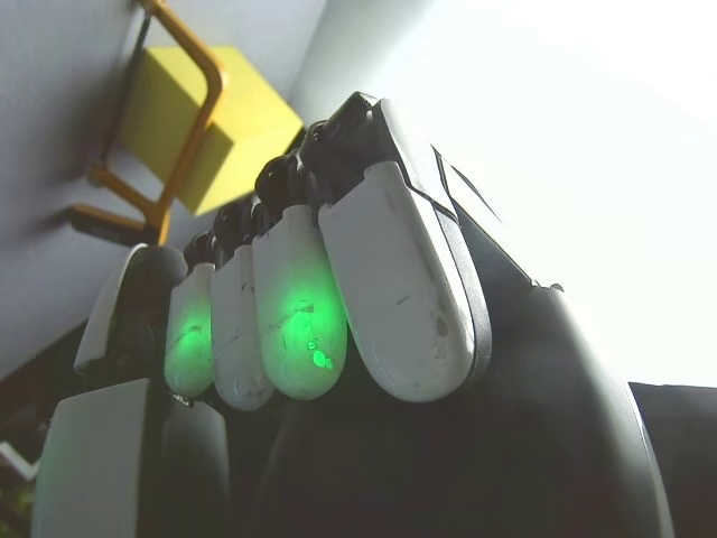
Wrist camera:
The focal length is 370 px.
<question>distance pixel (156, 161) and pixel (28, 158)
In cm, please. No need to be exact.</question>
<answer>about 10 centimeters</answer>
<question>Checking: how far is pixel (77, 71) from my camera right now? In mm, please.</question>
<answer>about 257 millimeters</answer>
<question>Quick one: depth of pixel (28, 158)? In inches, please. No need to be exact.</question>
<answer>about 11 inches</answer>
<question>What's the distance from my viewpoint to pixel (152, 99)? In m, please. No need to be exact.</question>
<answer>about 0.33 meters</answer>
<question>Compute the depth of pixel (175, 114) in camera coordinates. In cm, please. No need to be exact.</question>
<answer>about 33 centimeters</answer>
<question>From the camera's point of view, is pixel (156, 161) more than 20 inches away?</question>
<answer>no</answer>
